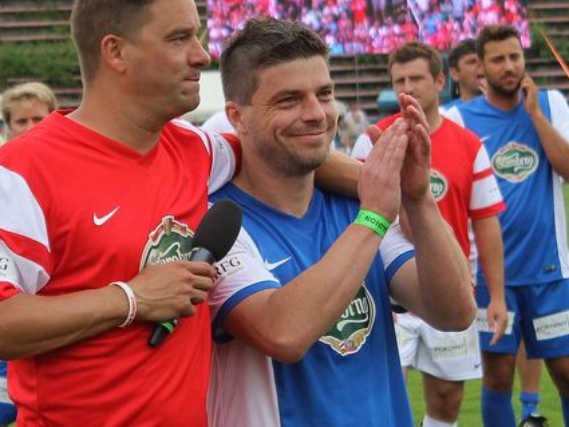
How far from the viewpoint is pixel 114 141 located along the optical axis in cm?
338

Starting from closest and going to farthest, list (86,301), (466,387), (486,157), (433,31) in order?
(86,301) < (486,157) < (466,387) < (433,31)

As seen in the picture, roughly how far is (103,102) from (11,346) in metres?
0.63

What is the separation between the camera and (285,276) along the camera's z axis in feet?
11.6

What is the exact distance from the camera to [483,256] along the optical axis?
684 cm

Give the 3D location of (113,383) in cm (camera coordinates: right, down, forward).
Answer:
(-38, 37, 327)

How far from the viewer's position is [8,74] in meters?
42.1

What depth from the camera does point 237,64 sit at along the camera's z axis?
357 centimetres

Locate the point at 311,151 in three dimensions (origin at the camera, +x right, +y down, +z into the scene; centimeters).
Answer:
(6, -14, 344)

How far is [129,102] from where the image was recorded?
11.2ft

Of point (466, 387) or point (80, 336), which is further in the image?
point (466, 387)

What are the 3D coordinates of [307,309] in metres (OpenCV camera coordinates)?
(0.05, 0.21, 3.28)

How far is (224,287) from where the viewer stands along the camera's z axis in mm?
3451

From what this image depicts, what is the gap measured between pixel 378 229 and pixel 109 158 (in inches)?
24.6

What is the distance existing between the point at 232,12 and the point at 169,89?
38543mm

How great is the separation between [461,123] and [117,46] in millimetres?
4352

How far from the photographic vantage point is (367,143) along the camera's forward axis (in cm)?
688

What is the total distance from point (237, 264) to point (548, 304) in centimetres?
416

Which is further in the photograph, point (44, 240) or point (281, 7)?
point (281, 7)

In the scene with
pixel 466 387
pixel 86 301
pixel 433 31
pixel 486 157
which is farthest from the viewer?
pixel 433 31

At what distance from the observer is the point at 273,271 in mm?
3528

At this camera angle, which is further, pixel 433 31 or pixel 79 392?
pixel 433 31

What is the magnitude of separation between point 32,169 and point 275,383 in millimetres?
771
